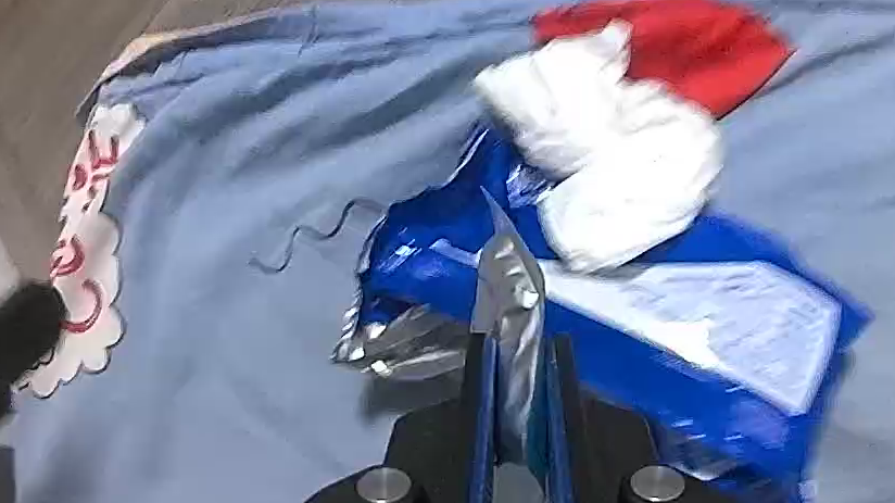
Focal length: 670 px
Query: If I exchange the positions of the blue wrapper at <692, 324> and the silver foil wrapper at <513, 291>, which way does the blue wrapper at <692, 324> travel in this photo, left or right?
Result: left
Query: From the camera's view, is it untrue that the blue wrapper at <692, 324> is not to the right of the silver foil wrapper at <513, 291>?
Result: yes
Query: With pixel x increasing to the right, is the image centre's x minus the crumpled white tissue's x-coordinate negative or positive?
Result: negative
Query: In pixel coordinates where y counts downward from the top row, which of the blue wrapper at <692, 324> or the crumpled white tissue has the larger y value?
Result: the blue wrapper
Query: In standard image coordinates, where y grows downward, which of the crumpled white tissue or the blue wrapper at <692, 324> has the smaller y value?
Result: the crumpled white tissue
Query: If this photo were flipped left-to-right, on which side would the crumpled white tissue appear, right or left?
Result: left
